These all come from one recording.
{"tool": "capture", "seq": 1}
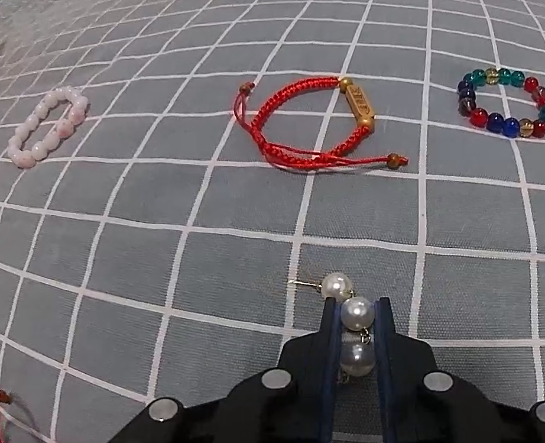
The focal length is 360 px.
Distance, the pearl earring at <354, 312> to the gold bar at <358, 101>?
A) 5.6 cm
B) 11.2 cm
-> B
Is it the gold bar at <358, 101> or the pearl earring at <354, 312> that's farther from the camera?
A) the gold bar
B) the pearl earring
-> A
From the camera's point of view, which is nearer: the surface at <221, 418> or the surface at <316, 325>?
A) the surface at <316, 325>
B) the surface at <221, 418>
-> B
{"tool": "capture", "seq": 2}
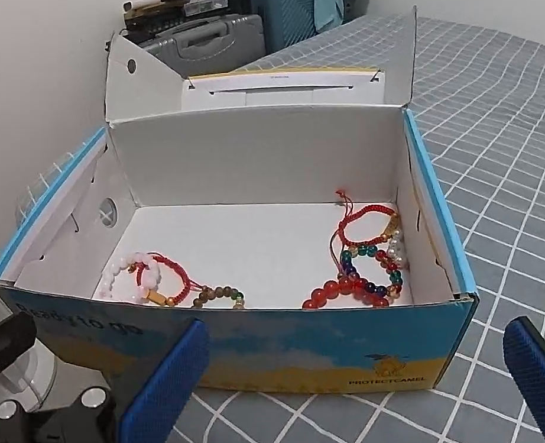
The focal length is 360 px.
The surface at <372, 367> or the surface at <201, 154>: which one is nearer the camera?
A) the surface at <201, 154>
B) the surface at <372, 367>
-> B
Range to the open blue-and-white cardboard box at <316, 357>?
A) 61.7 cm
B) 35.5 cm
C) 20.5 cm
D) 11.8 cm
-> C
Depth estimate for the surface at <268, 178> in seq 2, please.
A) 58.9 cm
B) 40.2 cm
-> B
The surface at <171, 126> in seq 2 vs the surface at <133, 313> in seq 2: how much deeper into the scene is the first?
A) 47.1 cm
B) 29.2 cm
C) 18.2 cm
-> C
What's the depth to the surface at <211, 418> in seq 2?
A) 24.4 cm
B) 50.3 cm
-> A
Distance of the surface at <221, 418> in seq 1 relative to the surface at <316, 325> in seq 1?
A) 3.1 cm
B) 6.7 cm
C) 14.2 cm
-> B
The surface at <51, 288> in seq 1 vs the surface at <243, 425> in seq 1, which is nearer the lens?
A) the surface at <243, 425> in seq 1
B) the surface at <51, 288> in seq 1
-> A
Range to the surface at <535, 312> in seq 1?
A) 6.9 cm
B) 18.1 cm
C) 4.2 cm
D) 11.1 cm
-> D
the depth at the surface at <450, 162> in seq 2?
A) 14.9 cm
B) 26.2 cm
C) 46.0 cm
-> C
